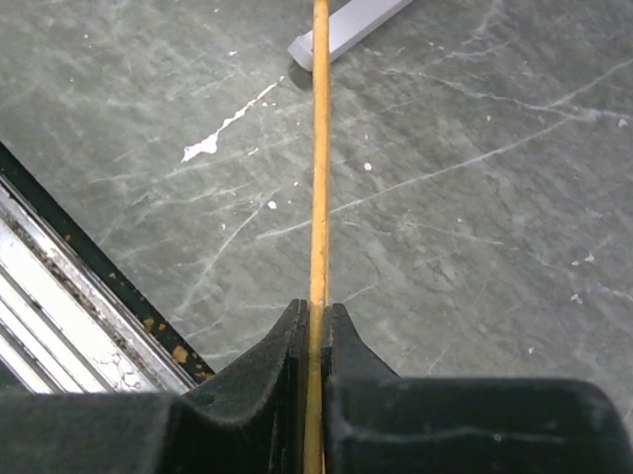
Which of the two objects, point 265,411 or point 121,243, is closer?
point 265,411

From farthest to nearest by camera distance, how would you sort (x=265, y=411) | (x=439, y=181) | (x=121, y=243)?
(x=439, y=181)
(x=121, y=243)
(x=265, y=411)

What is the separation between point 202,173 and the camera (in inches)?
17.03

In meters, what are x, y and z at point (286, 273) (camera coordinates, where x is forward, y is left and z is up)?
(0.419, 0.026, -0.033)

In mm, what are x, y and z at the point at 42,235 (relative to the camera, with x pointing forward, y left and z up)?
(415, 234, 1)

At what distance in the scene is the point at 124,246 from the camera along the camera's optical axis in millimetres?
416

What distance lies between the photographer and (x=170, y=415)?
0.033 metres

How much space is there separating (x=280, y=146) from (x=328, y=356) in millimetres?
363

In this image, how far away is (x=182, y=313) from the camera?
406mm

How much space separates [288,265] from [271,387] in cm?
34.1

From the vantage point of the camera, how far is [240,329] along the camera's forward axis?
407 millimetres

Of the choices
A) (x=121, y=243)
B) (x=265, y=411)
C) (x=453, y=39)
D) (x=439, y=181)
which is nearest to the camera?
(x=265, y=411)

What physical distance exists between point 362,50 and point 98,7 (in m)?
0.251

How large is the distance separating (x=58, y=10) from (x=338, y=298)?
37.1cm

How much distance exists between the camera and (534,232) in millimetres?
440

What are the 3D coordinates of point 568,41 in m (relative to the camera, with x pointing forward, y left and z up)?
(0.482, -0.260, 0.202)

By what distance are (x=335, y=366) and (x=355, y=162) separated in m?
0.367

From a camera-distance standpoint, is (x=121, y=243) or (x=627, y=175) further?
(x=627, y=175)

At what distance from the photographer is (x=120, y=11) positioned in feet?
1.506

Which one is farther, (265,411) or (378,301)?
(378,301)

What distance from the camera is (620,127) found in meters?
0.467

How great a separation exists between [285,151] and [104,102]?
0.553 ft

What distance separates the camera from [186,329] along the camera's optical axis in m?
0.404
